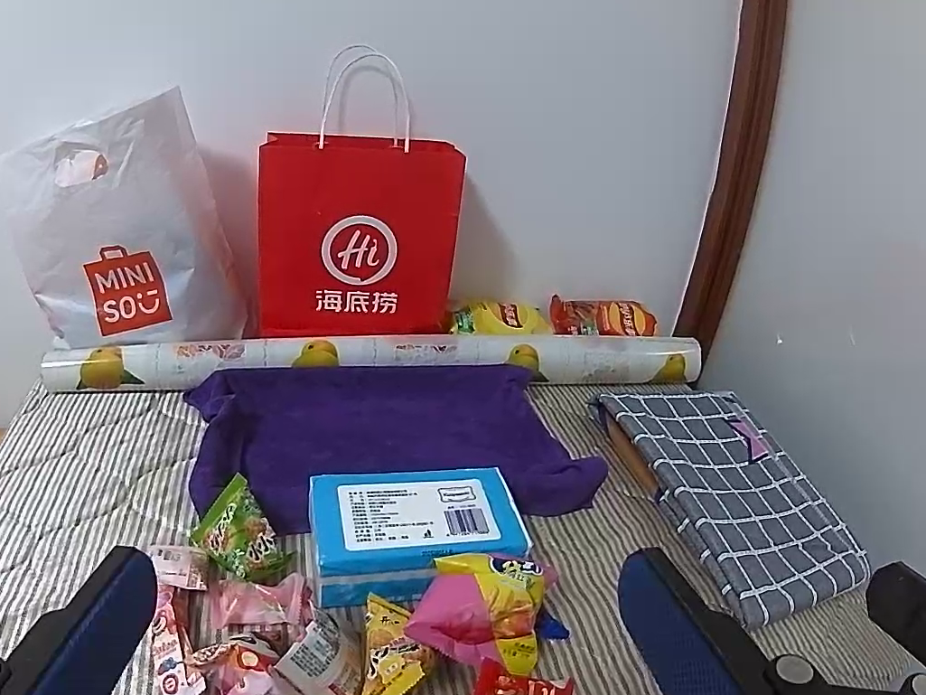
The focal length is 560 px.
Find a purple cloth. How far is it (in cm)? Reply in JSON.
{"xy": [280, 427], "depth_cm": 56.9}
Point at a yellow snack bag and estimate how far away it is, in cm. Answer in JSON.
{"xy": [400, 664], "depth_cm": 30.0}
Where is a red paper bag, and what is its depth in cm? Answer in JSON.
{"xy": [355, 215], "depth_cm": 58.9}
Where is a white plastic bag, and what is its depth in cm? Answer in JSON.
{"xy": [109, 211], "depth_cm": 49.8}
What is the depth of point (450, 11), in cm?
57.0
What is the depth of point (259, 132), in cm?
62.5
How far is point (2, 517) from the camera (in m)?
0.41
